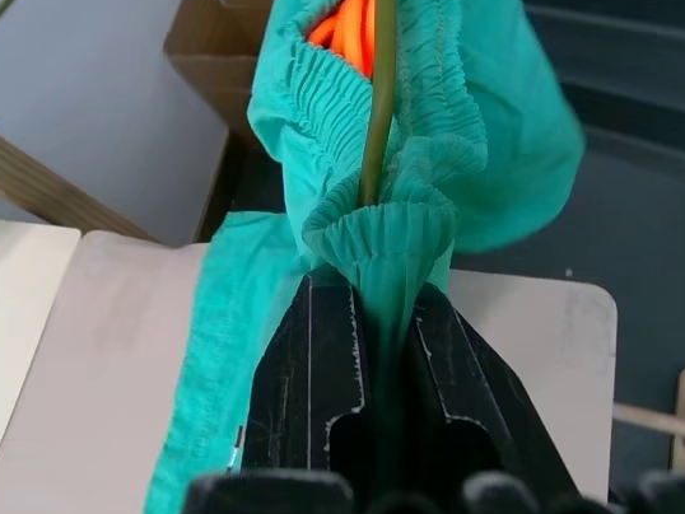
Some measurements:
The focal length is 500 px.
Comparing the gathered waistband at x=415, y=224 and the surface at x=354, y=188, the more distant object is the surface at x=354, y=188.
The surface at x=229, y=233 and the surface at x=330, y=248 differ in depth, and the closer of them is the surface at x=330, y=248.
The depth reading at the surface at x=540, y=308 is 30.5 centimeters.
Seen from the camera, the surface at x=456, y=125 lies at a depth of 11.0 centimeters.
